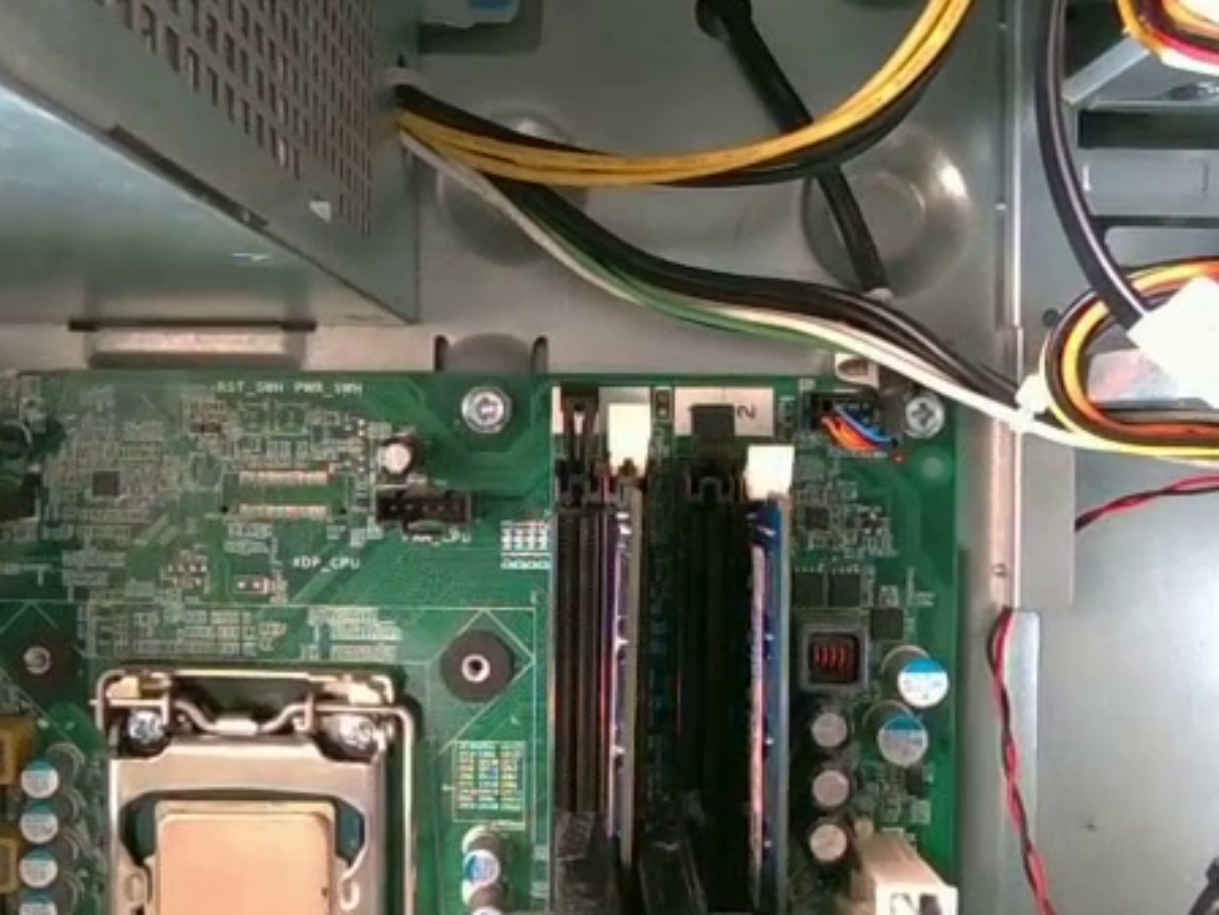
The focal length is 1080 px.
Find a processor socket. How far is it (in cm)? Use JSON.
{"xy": [243, 883], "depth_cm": 17.7}
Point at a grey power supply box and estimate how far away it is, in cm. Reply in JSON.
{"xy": [96, 12], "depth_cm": 6.4}
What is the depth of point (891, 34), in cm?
18.9
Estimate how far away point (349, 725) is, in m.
0.18
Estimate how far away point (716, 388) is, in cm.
17.3
